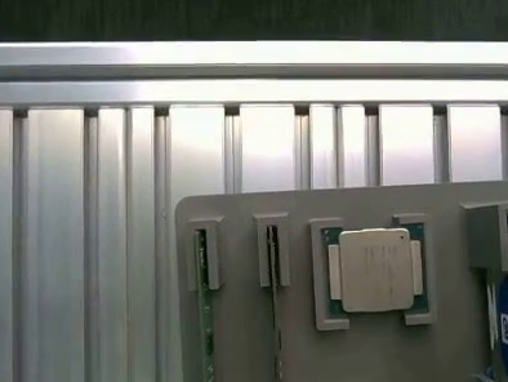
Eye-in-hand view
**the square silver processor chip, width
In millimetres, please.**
38 millimetres

